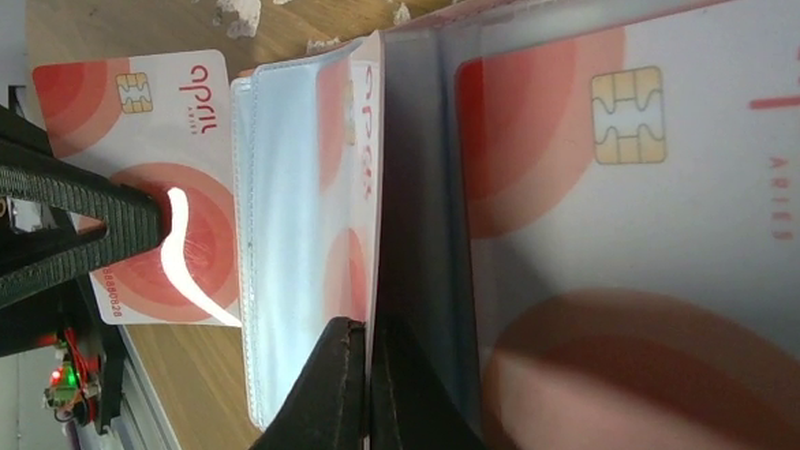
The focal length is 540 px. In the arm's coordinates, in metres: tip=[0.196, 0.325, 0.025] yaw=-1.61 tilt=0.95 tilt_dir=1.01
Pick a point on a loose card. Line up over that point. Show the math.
Loose card: at (104, 127)
Going straight down, the gripper lands at: (415, 331)
Offset right in the image ≈ -0.091 m
Offset up in the image ≈ 0.041 m
Image right, in the arm's axes = (cos(yaw), sin(yaw)) = (cos(-1.61), sin(-1.61)) = (-0.039, -0.999)
Image up, in the arm's axes = (-sin(yaw), cos(yaw)) = (0.999, -0.039)
Move = offset right × image right + offset up × image up = -0.091 × (-0.039, -0.999) + 0.041 × (0.999, -0.039) = (0.045, 0.089) m
Goal = tip + move = (0.196, 0.325) + (0.045, 0.089) = (0.241, 0.414) m
Distance to move = √(0.045² + 0.089²) = 0.100 m
Already lined up (within 0.02 m)? 0.100 ≥ 0.02, so no
